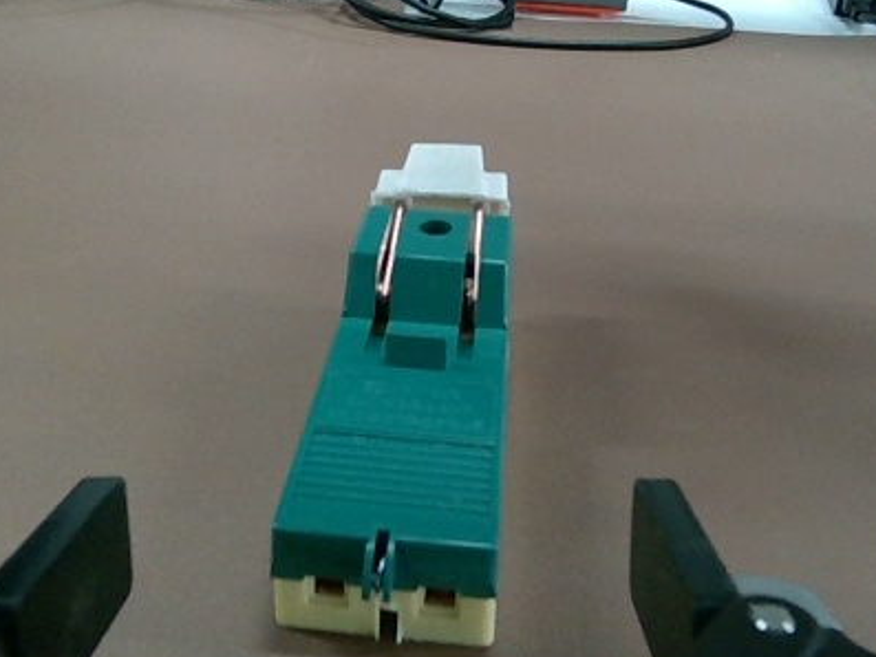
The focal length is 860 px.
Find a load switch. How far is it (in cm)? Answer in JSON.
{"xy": [402, 426], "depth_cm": 18.4}
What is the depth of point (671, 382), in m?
0.25
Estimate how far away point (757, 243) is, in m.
0.33
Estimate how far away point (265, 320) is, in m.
0.27
